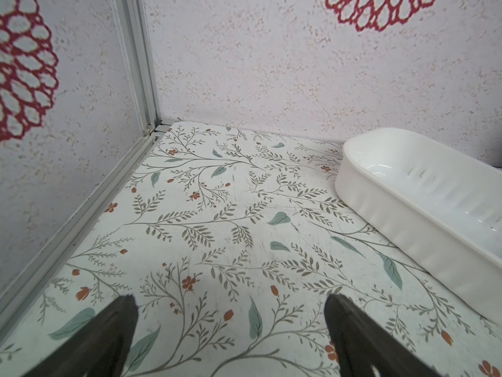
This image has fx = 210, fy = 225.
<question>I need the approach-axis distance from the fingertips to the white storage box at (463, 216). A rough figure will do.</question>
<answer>181 mm or so.</answer>
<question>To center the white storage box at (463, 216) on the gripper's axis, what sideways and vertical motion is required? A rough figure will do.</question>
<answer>It's 316 mm to the right and 79 mm down in the gripper's frame.</answer>
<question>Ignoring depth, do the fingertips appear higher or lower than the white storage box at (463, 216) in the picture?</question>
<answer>In the picture, the fingertips appear lower than the white storage box at (463, 216).</answer>
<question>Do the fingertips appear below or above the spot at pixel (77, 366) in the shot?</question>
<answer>In the shot, the fingertips are above the spot at pixel (77, 366).</answer>
